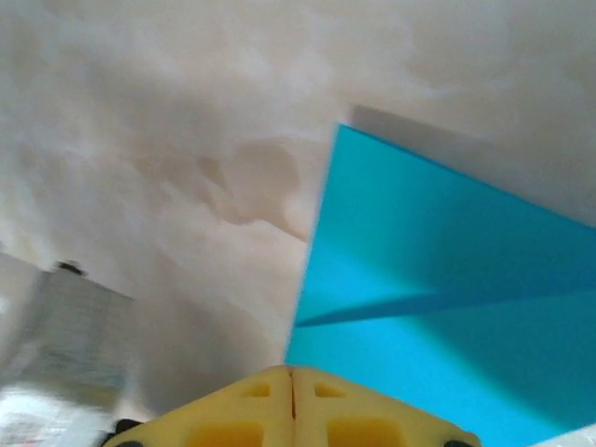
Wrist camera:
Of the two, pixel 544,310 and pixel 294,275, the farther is pixel 294,275.
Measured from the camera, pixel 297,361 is fourteen centimetres away.
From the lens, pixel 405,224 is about eleven centimetres away.
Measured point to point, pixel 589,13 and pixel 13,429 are fourteen centimetres apart.
